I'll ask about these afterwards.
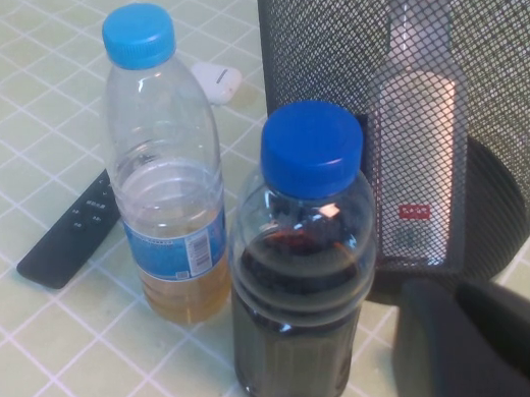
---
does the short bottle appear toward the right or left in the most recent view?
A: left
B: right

A

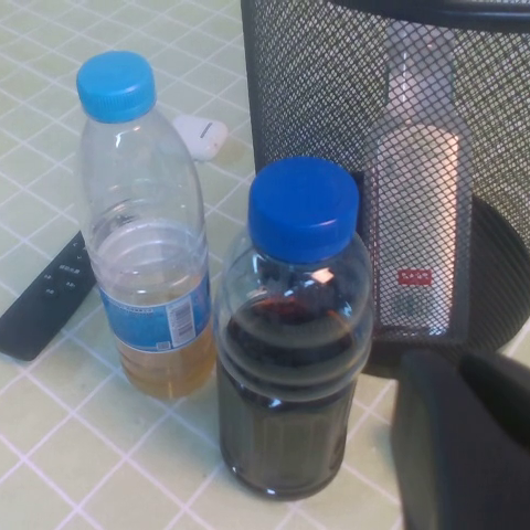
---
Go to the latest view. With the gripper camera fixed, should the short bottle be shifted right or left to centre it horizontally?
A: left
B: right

B

